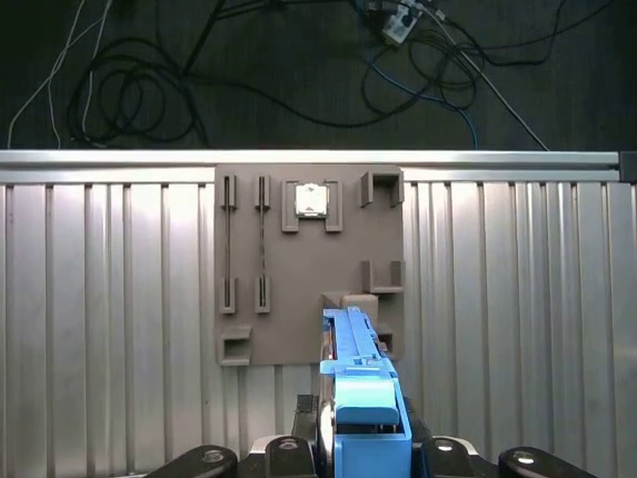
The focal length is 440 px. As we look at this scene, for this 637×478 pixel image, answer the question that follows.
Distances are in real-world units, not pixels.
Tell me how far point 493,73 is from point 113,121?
1.16m

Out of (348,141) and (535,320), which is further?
(348,141)

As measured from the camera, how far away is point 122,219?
476 mm

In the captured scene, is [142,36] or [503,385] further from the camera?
[142,36]

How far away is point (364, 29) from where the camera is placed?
1.35 metres

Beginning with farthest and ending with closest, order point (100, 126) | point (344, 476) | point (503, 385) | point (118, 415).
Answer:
point (100, 126), point (503, 385), point (118, 415), point (344, 476)

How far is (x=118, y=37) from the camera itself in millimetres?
1302

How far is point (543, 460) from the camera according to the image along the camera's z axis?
0.333 ft

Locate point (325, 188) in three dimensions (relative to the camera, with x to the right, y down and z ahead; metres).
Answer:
(0.007, -0.054, 0.475)

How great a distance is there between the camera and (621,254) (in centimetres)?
51.6

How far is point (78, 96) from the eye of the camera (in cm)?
128.4

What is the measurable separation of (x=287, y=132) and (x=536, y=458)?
1.28 m

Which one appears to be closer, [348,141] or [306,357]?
[306,357]

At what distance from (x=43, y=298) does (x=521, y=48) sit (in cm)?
147.5

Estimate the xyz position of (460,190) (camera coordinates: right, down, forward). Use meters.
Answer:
(0.165, -0.056, 0.508)

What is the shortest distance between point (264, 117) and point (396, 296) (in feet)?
3.17

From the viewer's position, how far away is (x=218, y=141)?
1.30m

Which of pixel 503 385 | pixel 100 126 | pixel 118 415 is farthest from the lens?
pixel 100 126

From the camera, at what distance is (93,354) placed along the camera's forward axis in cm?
46.8

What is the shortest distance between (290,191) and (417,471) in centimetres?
38.4

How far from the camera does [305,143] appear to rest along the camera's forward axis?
1323 mm

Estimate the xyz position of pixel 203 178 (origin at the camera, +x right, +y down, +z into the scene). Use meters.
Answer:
(-0.125, -0.066, 0.484)

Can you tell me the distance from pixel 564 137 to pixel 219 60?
110.1 centimetres
